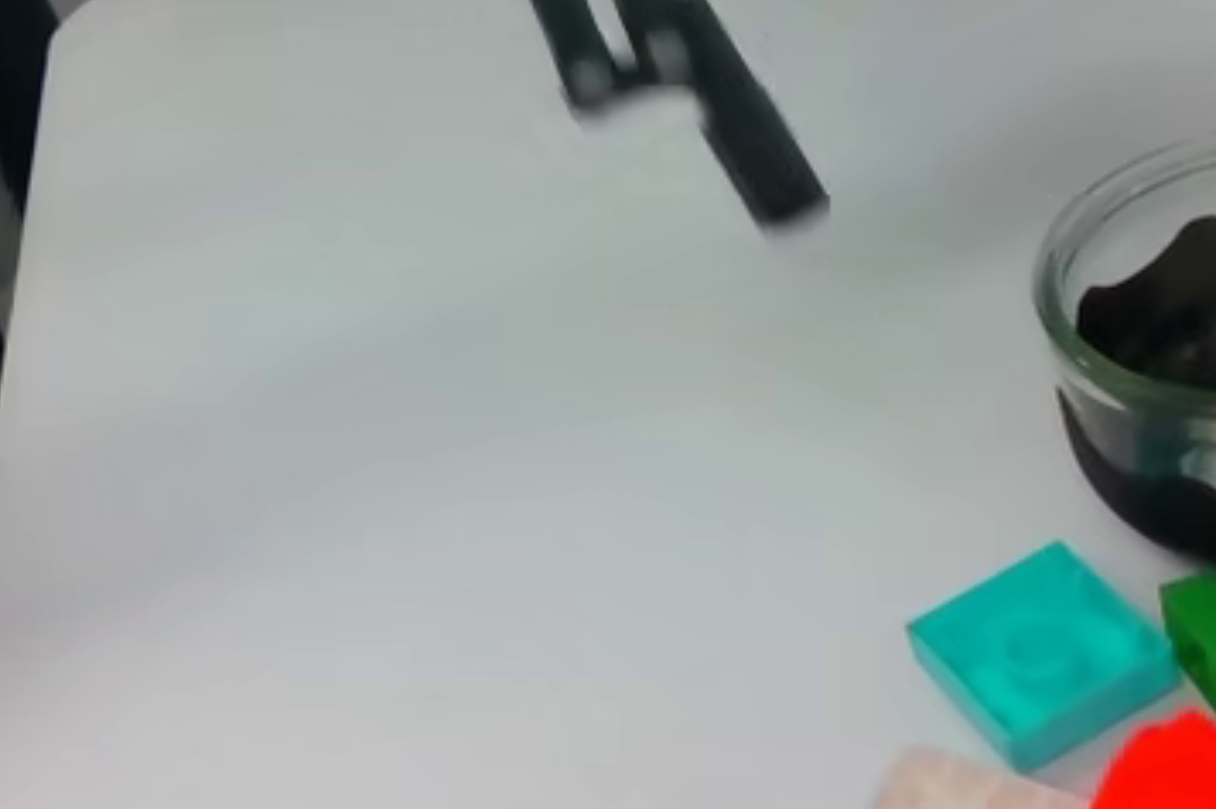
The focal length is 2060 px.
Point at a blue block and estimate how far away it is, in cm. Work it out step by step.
Position in the image: (1043, 657)
Endpoints: (957, 704), (1129, 607)
Span in the image = √((1129 - 957)² + (704 - 607)²) = 197 px
True span ≈ 3.3 cm
Depth = focal length × true span / span in the image = 2060 × 3.3 / 197 = 34.5 cm
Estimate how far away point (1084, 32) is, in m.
0.499
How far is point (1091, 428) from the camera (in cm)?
34.9
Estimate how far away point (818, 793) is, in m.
0.346
